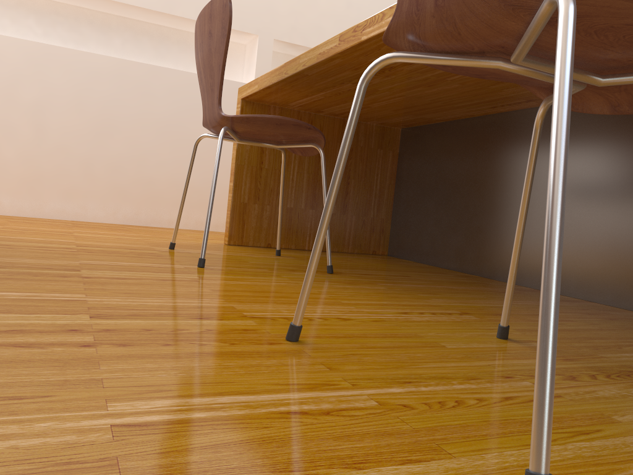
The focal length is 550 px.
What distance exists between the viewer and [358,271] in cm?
163

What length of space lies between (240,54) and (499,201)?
187cm

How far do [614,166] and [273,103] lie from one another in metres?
1.20

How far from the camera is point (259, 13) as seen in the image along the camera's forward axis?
288 cm

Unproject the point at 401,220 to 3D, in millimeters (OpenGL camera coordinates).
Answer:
(361, 72, -2330)

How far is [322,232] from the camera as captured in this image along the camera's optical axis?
689 millimetres

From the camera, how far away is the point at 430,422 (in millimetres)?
476

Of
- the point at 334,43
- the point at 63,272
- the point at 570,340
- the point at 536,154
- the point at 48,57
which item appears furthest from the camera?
the point at 48,57

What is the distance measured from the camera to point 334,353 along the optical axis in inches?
26.5

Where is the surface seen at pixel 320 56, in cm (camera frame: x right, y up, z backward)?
(1, 47, -143)

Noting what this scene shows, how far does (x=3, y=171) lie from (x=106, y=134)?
48cm

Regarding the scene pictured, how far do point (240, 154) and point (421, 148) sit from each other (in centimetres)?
73

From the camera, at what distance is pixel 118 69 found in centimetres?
262

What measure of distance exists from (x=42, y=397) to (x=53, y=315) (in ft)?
1.00

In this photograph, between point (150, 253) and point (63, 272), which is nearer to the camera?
point (63, 272)

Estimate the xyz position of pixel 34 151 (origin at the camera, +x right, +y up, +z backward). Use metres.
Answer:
(-1.29, 0.39, -2.51)

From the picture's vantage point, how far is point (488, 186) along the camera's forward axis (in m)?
1.87

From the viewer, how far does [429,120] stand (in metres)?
2.12

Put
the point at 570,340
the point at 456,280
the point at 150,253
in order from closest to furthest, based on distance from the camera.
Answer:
the point at 570,340 < the point at 150,253 < the point at 456,280

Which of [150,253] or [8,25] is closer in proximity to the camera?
[150,253]

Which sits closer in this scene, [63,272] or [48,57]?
[63,272]

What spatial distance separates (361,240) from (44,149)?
1.51 m

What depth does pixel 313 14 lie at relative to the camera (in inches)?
119
